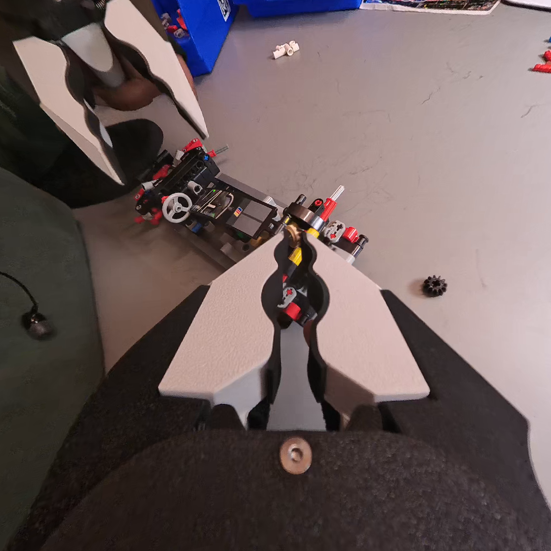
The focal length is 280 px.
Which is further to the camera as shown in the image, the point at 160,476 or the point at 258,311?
the point at 258,311

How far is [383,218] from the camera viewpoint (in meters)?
0.203

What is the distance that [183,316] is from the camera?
8.7cm

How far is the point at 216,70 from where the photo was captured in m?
0.393

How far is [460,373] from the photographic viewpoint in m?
0.066

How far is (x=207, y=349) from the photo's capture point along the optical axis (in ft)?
0.251

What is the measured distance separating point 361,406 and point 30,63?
0.887 ft

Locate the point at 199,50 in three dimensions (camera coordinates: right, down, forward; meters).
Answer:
(-0.100, -0.300, 0.362)

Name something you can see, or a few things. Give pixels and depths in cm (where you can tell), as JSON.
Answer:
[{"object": "tan gear", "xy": [293, 232]}, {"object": "grey table", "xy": [432, 152], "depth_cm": 21.2}]

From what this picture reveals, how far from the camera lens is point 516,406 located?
133 mm

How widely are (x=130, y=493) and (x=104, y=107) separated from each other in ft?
1.888

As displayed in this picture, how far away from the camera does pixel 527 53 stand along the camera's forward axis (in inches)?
8.59

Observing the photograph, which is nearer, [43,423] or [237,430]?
[237,430]

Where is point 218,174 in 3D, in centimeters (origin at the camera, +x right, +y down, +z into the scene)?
(-5.1, -9.3, 25.4)

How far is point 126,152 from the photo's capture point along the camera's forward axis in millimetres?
340

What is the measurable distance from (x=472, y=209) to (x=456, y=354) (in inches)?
6.21

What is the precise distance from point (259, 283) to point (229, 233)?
13.8 centimetres

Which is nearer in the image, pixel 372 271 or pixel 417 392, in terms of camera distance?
pixel 417 392
